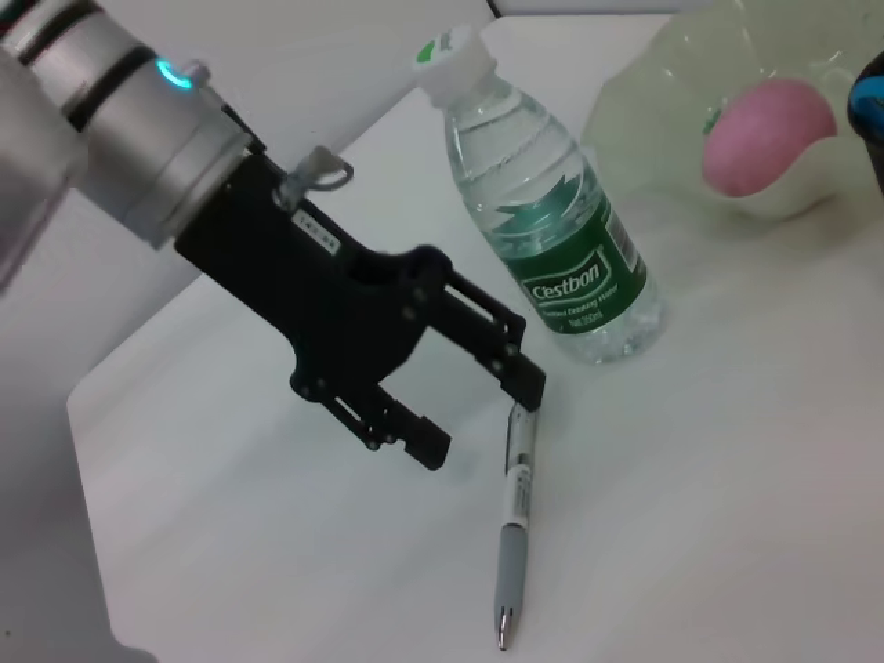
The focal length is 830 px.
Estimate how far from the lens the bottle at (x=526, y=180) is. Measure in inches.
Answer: about 14.5 inches
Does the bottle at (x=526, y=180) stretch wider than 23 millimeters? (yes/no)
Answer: yes
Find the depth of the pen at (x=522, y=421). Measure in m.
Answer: about 0.425 meters
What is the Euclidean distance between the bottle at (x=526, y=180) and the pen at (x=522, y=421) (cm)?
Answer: about 12.6 centimeters
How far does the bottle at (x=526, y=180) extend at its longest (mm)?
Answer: about 179 millimeters
